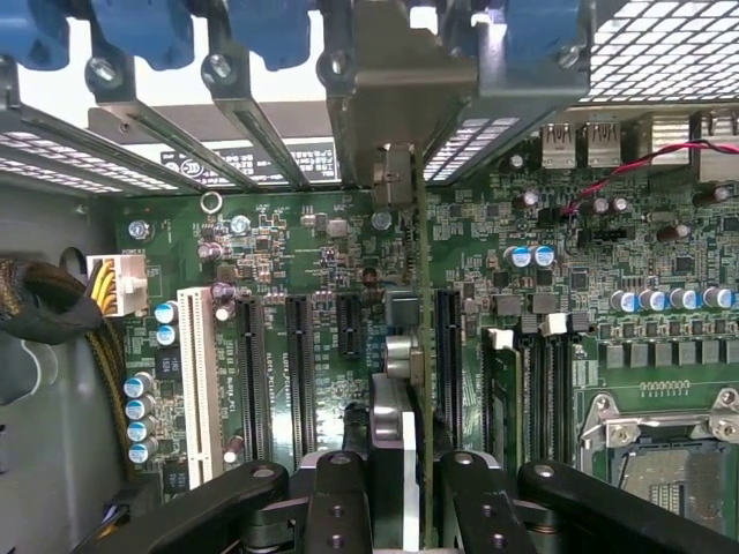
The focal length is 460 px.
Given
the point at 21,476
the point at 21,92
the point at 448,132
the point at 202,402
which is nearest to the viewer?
the point at 21,92

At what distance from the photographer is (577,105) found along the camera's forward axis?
0.155 meters

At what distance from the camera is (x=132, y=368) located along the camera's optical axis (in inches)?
7.43

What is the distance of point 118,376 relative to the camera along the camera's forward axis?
18.5 cm

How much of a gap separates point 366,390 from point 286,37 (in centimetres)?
14.8

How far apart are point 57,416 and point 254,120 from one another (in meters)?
0.134

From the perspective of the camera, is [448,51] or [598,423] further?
[598,423]

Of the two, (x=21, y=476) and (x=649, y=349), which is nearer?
(x=21, y=476)

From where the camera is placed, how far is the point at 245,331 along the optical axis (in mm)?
187

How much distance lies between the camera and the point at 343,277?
0.622 feet

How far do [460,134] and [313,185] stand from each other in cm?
8.6

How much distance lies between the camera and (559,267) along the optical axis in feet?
0.629

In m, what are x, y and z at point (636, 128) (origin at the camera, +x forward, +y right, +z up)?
(0.169, 0.101, 0.058)

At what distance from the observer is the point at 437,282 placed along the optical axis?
7.51 inches

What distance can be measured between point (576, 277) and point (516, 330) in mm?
39

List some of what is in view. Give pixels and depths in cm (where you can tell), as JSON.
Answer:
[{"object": "gpu", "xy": [422, 346]}, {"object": "motherboard", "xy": [346, 264], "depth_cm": 18.9}]

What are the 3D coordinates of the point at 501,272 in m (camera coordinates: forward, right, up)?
(0.191, 0.056, 0.004)

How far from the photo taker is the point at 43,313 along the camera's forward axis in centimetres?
13.2
